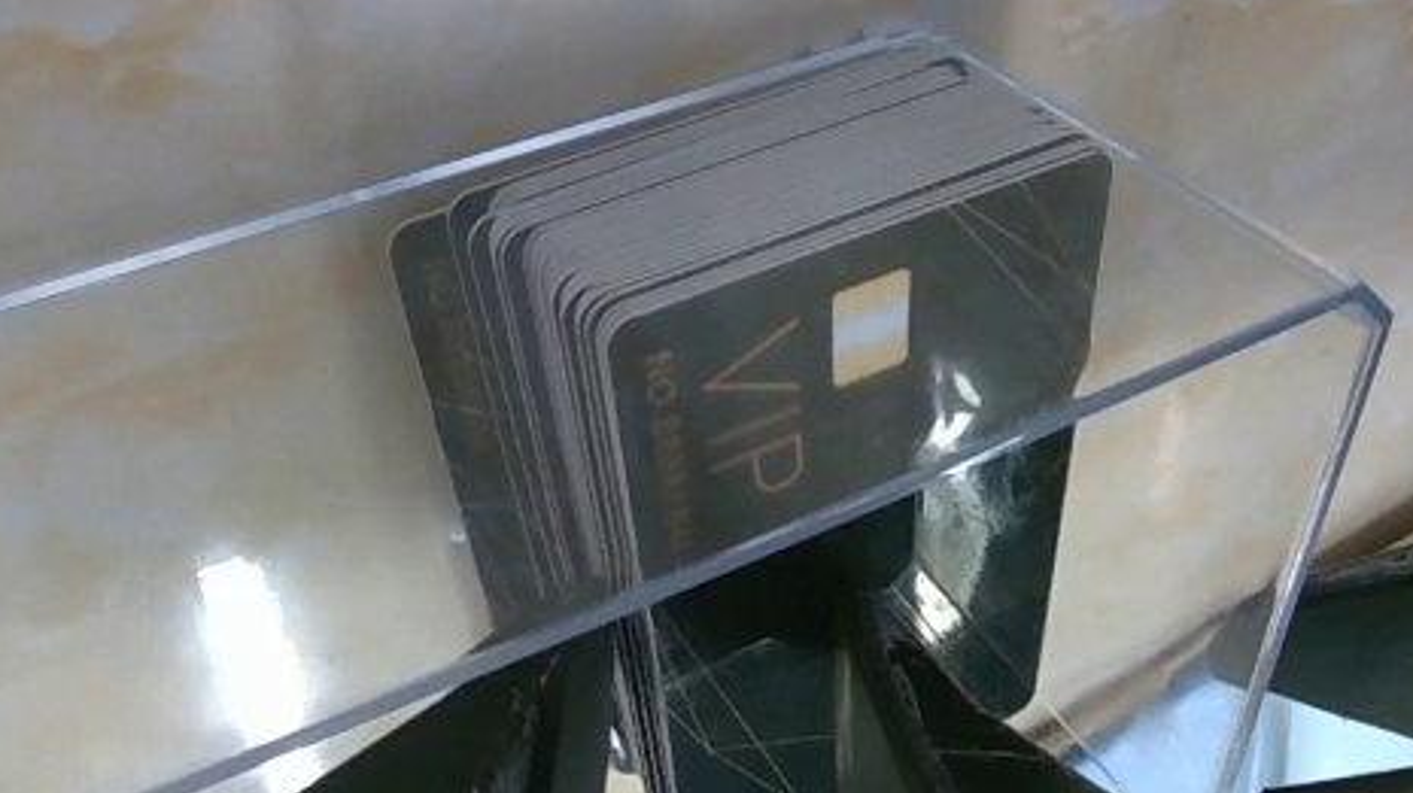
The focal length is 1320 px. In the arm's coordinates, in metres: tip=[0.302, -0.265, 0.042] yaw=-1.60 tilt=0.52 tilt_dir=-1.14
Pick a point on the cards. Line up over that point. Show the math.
Cards: at (834, 384)
Going straight down, the gripper lands at: (714, 629)
Offset right in the picture ≈ 0.010 m
Offset up in the picture ≈ 0.034 m
Picture right, in the arm's axes = (cos(yaw), sin(yaw)) = (cos(-1.60), sin(-1.60)) = (-0.029, -1.000)
Picture up, in the arm's axes = (-sin(yaw), cos(yaw)) = (1.000, -0.029)
Move = offset right × picture right + offset up × picture up = 0.010 × (-0.029, -1.000) + 0.034 × (1.000, -0.029) = (0.034, -0.011) m
Target = tip + move = (0.302, -0.265) + (0.034, -0.011) = (0.336, -0.276) m
Distance to move = √(0.034² + (-0.011)²) = 0.036 m
Lined up before the move (within 0.02 m)? 0.036 ≥ 0.02, so no
